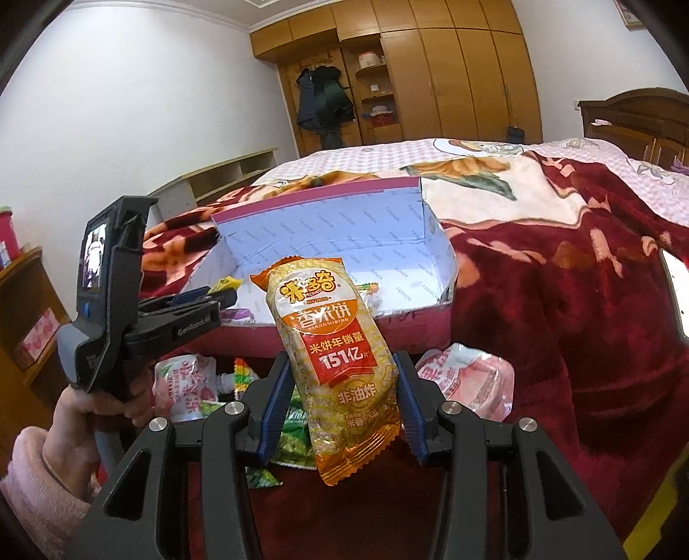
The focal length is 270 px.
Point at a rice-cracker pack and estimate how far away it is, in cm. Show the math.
Position in the image: (334, 345)
Opposite edges: (294, 377), (386, 344)
Size in pixels = sqrt((386 - 294)^2 + (377 - 344)^2) = 98 px
Actual size: about 4.2 cm
Depth = focal length * actual size / size in pixels = 270 * 4.2 / 98 = 11.6 cm
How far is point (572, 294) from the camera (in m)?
0.192
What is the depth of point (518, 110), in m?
1.819
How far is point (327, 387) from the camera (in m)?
0.098
